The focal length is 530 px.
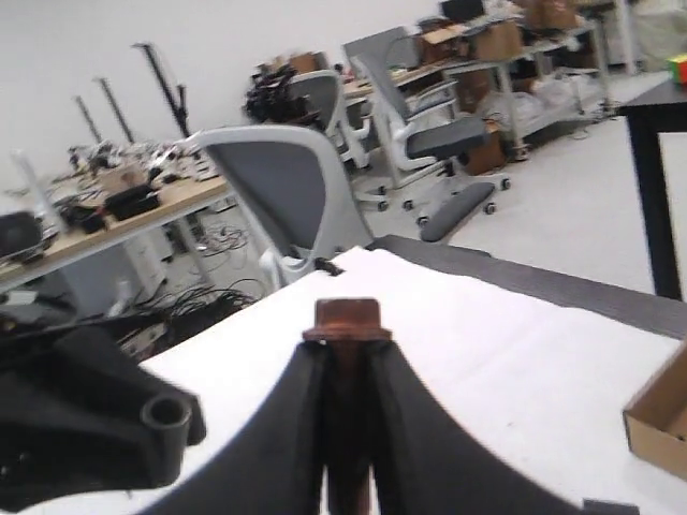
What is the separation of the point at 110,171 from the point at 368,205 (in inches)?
74.32

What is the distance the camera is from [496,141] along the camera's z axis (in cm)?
338.6

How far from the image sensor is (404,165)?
2.90 m

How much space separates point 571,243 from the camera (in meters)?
2.23

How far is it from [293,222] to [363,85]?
2599 millimetres

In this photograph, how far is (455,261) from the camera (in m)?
0.78

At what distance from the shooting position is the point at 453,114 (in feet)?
11.71

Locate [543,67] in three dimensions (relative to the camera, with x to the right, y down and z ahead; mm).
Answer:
(1445, -1197, 3832)

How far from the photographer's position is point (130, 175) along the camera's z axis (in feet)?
6.22

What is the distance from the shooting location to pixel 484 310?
63.5cm

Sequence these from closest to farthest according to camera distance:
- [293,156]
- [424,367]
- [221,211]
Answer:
1. [424,367]
2. [293,156]
3. [221,211]

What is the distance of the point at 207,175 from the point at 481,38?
2072 mm

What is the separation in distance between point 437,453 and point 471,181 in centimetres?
315.2

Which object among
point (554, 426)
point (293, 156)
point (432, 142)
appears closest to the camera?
point (554, 426)

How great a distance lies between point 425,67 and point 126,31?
2.45 m

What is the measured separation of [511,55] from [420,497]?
3469 mm

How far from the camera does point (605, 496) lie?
372 millimetres

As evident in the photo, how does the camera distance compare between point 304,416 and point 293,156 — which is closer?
point 304,416

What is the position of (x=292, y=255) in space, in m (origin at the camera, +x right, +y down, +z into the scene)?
(-0.137, 0.062, 1.398)

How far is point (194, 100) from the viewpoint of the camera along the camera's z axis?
460.9 centimetres

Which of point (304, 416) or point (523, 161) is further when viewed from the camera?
point (523, 161)

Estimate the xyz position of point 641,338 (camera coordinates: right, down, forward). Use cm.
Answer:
(28.6, 10.2, 51.1)

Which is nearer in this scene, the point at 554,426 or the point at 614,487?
the point at 614,487
